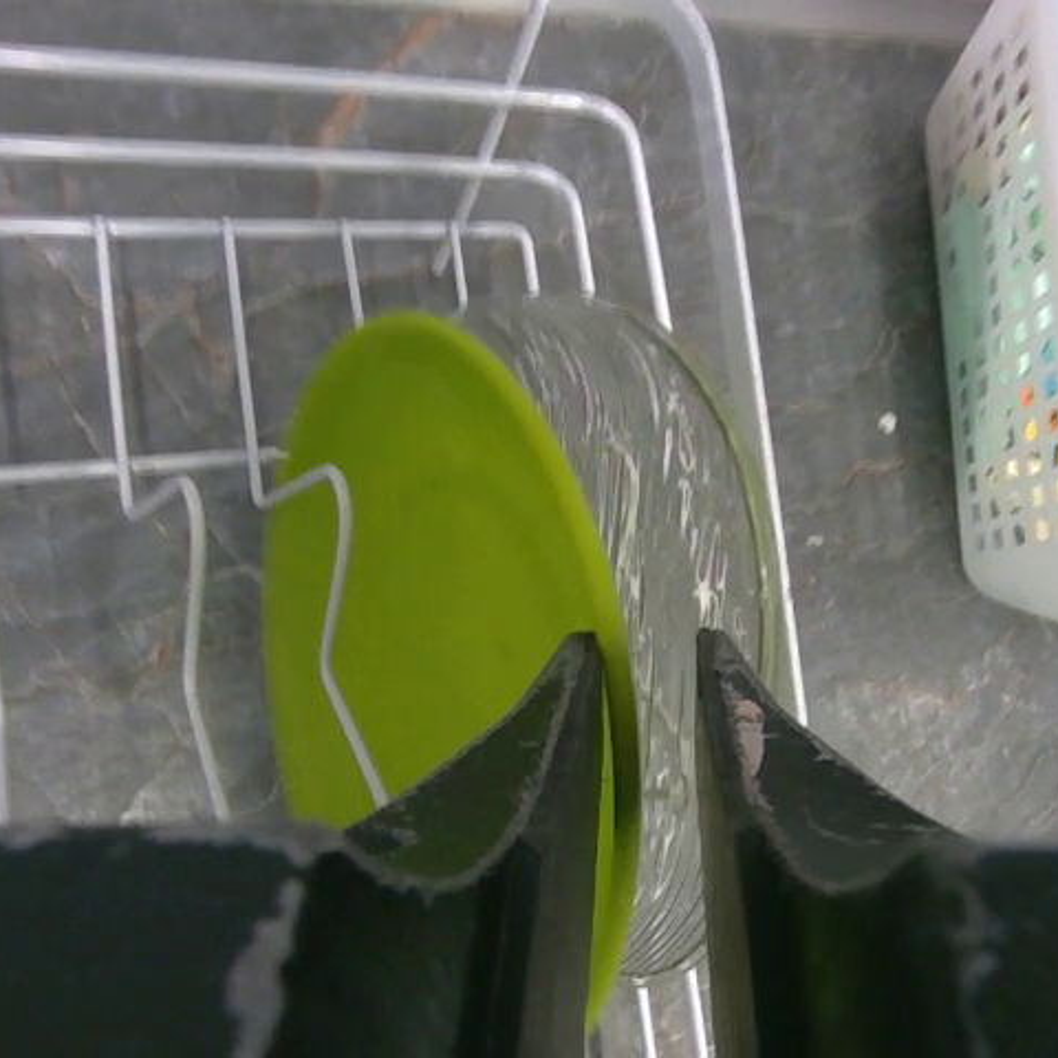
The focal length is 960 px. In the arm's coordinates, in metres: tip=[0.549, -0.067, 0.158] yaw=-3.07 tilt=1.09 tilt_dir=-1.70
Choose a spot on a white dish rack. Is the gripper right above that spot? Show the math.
White dish rack: at (468, 232)
Where the gripper would land: (617, 655)
Offset right in the image ≈ -0.006 m
Offset up in the image ≈ 0.135 m
Image right, in the arm's axes = (cos(yaw), sin(yaw)) = (cos(-3.07), sin(-3.07)) = (-0.997, -0.072)
Image up, in the arm's axes = (-sin(yaw), cos(yaw)) = (0.072, -0.997)
Move = offset right · image right + offset up · image up = -0.006 · (-0.997, -0.072) + 0.135 · (0.072, -0.997) = (0.016, -0.134) m
Target = tip + move = (0.549, -0.067) + (0.016, -0.134) = (0.565, -0.201) m
Length of the move = √(0.016² + (-0.134)²) = 0.135 m
Lined up (within 0.02 m)? 0.135 ≥ 0.02, so no
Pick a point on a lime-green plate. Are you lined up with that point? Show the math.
Lime-green plate: at (479, 578)
Where the gripper would land: (617, 655)
Offset right in the image ≈ -0.019 m
Offset up in the image ≈ 0.015 m
Image right, in the arm's axes = (cos(yaw), sin(yaw)) = (cos(-3.07), sin(-3.07)) = (-0.997, -0.072)
Image up, in the arm's axes = (-sin(yaw), cos(yaw)) = (0.072, -0.997)
Move = offset right · image right + offset up · image up = -0.019 · (-0.997, -0.072) + 0.015 · (0.072, -0.997) = (0.020, -0.014) m
Target = tip + move = (0.549, -0.067) + (0.020, -0.014) = (0.569, -0.081) m
Length of the move = √(0.020² + (-0.014)²) = 0.024 m
Lined up (within 0.02 m)? 0.024 ≥ 0.02, so no
